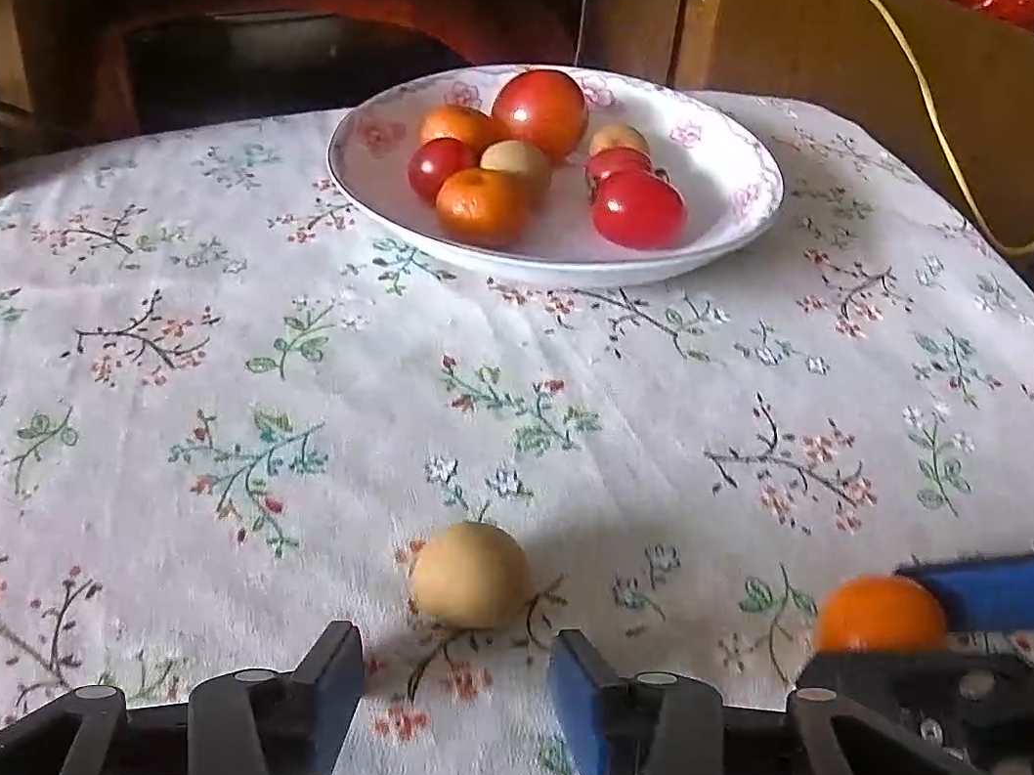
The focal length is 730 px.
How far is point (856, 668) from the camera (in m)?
0.13
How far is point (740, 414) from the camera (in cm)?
21.9
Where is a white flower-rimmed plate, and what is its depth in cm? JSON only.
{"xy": [742, 155], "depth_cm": 27.4}
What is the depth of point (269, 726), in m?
0.10
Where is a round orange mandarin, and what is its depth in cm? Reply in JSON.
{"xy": [881, 615], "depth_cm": 14.1}
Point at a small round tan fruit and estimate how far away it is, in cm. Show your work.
Location: (470, 576)
Edges: (409, 573), (530, 578)
Apparent span = √((530 - 409)² + (578 - 573)²) = 121 px
True span ≈ 2.8 cm
Depth = focal length × true span / apparent span = 730 × 2.8 / 121 = 16.9 cm
